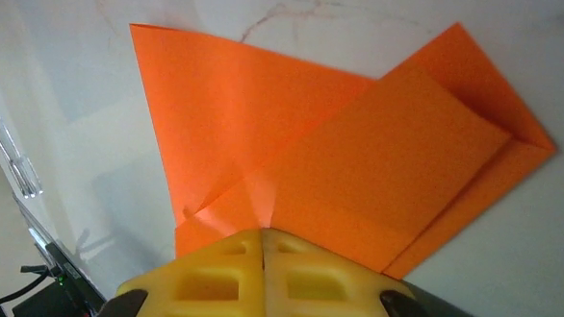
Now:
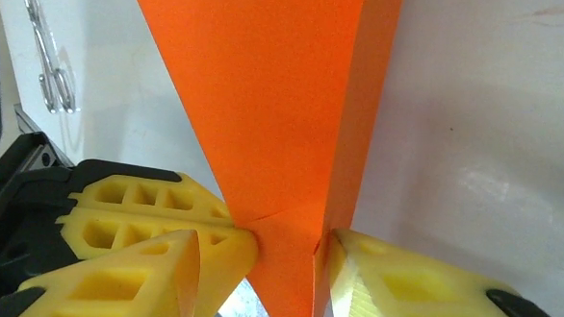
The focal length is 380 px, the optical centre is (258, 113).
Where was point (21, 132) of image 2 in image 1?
[23, 216]
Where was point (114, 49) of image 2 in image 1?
[31, 138]
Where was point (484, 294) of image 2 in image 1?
on the gripper
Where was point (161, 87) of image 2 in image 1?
[63, 169]
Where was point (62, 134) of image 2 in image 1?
[41, 216]
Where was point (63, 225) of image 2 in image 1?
out of view
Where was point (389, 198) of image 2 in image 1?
hidden
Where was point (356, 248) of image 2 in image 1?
on the gripper
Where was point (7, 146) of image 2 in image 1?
[13, 233]
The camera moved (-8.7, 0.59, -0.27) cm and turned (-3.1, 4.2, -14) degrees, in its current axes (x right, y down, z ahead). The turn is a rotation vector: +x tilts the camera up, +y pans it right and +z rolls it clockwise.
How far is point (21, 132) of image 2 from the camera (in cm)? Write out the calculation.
In image 1: (23, 216)
Lens distortion: small
With the camera's turn undone = (23, 216) rotated by (3.1, -4.2, 14) degrees = (-31, 134)
Disparity in x = -31 - 21 = -52 px
Pixels from centre = -31 - 258 = -289 px
Depth = (focal length * move right - pixels from centre * move ahead) / disparity = (380 * (-8.7) - (-289) * (-0.27)) / (-52) = (-3306 - 78.03) / (-52) = -3384.03 / (-52) = 65.1 cm
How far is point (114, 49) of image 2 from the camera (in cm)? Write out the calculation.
In image 1: (31, 138)
Lens distortion: small
With the camera's turn undone = (31, 138) rotated by (3.1, -4.2, 14) degrees = (-6, 56)
Disparity in x = -6 - 114 = -120 px
Pixels from centre = -6 - 258 = -264 px
Depth = (focal length * move right - pixels from centre * move ahead) / disparity = (380 * (-8.7) - (-264) * (-0.27)) / (-120) = (-3306 - 71.28) / (-120) = -3377.28 / (-120) = 28.1 cm
